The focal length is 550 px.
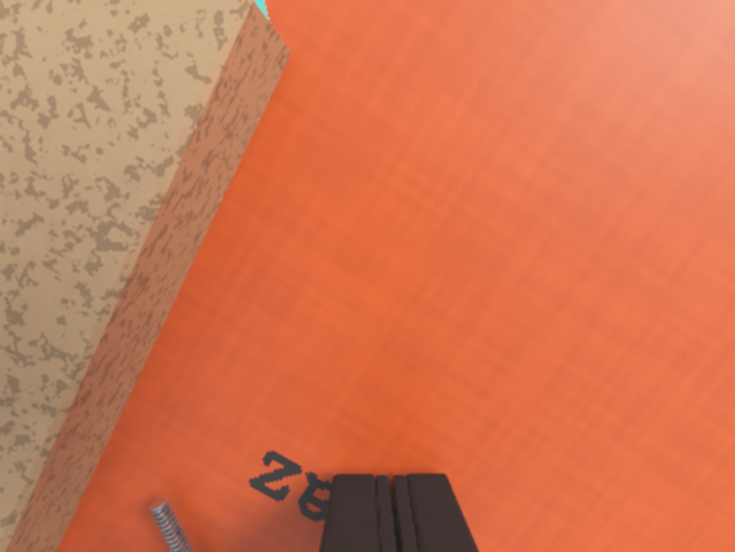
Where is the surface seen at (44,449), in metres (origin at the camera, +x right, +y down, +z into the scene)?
(-0.035, 0.019, 0.060)

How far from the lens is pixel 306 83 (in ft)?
0.25

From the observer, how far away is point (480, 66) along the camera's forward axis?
0.08 meters

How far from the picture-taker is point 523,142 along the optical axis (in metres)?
0.08

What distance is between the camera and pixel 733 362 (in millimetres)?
84

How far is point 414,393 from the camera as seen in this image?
8.6 cm

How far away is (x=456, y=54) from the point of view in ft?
0.25

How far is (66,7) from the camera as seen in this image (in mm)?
50

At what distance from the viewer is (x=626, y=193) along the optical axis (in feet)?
0.26

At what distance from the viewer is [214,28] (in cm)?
5.1
